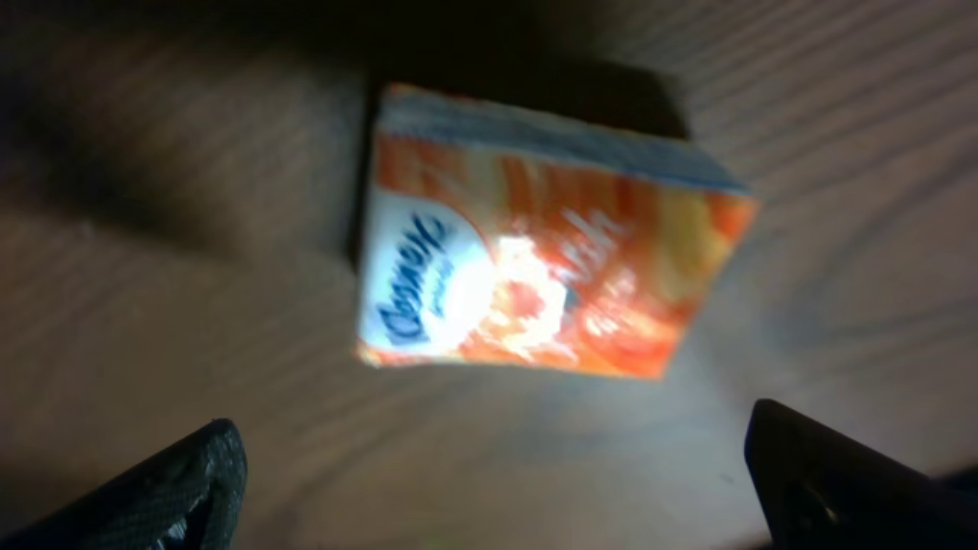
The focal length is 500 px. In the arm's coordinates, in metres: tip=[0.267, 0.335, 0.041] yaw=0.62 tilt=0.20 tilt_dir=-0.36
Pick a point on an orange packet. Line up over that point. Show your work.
Orange packet: pixel (558, 223)
Spot straight below the gripper: (464, 295)
Error right in the picture ≈ 0.016 m
Error up in the picture ≈ 0.038 m
Picture right, in the arm's axes = (cos(yaw), sin(yaw)) = (cos(0.62), sin(0.62)) = (0.814, 0.581)
Picture up, in the arm's axes = (-sin(yaw), cos(yaw)) = (-0.581, 0.814)
Move = error right * picture right + error up * picture up = 0.016 * (0.814, 0.581) + 0.038 * (-0.581, 0.814) = (-0.009, 0.040) m
Goal = tip + move = (0.267, 0.335) + (-0.009, 0.040) = (0.258, 0.375) m
Length of the move = sqrt((-0.009)^2 + 0.040^2) = 0.041 m
Already lined up (within 0.02 m)? 0.041 >= 0.02, so no
